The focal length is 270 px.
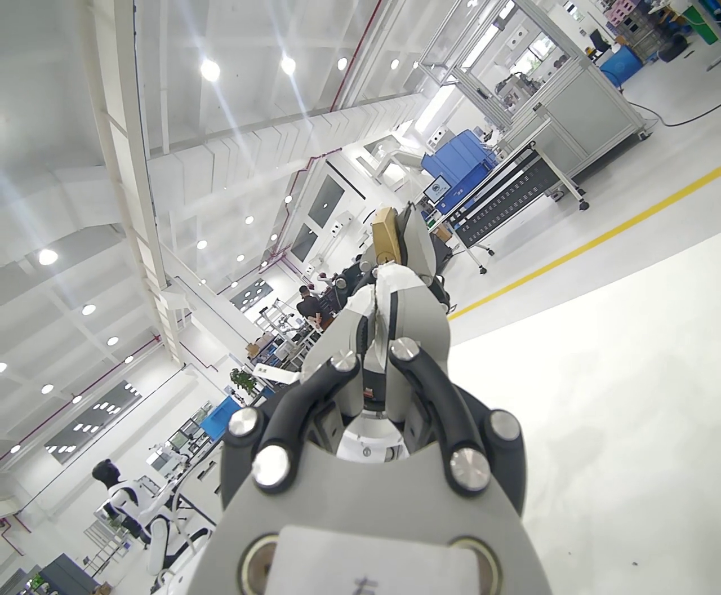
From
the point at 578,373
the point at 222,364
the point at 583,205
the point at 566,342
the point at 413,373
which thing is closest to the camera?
the point at 413,373

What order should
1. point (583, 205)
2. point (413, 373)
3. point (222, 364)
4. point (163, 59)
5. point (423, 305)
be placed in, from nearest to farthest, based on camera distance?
point (413, 373)
point (423, 305)
point (583, 205)
point (163, 59)
point (222, 364)

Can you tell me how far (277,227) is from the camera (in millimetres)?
6335

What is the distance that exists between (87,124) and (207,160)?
138.0 centimetres

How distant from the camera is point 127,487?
223.9 centimetres

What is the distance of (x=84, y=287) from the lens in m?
3.514

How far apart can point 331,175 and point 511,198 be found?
4.540 meters

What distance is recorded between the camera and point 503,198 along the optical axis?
254.9 cm

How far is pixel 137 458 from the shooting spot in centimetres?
447.3

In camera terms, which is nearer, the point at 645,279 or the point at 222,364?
the point at 645,279

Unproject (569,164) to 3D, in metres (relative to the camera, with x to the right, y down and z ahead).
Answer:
(1.979, -1.164, 2.604)

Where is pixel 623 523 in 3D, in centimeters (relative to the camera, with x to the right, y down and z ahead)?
(23.7, 22.5, 22.4)

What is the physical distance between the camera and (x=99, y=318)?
410.3 centimetres

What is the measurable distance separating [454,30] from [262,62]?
2.565 meters

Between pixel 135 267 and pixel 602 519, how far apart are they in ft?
18.507

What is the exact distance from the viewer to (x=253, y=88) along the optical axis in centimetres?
382.4

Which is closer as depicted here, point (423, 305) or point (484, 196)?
point (423, 305)

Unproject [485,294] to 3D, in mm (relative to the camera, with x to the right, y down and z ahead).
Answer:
(1133, 108, 2600)

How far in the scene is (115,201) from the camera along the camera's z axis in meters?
3.111

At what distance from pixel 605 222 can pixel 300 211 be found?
18.665 feet

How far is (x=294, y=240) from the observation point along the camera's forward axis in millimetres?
6500

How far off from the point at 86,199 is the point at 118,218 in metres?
0.521

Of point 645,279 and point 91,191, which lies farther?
point 91,191
